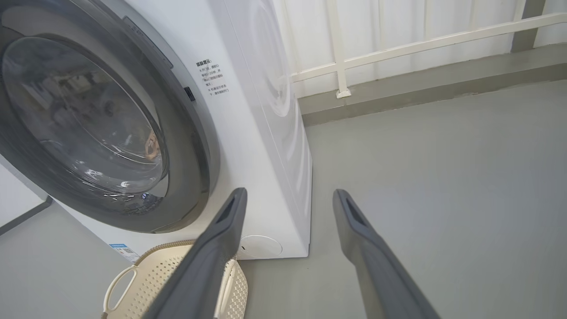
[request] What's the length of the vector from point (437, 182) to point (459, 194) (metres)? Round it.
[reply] 0.06m
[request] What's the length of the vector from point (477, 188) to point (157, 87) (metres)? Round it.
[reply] 0.70m
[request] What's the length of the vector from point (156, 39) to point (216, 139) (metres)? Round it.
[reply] 0.15m
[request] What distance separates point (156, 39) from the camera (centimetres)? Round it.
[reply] 25cm
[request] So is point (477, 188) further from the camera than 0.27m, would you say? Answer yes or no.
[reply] yes
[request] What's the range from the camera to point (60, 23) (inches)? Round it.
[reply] 9in
